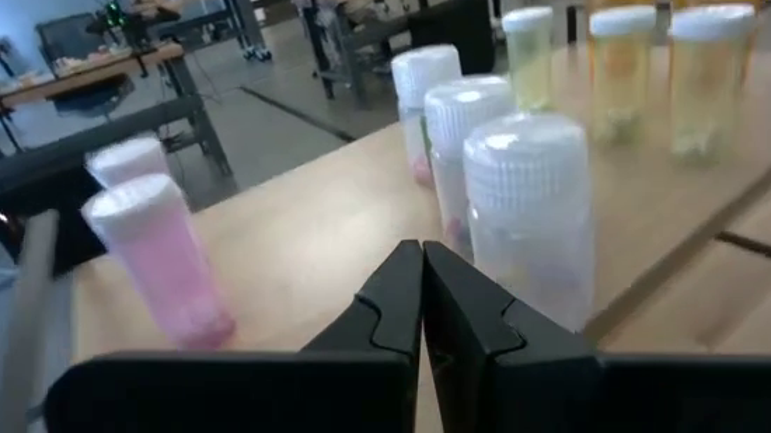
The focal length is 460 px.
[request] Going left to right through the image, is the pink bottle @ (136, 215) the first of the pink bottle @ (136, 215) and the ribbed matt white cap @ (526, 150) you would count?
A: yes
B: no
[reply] A
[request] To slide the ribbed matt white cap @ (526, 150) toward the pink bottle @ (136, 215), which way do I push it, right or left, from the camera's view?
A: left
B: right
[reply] A
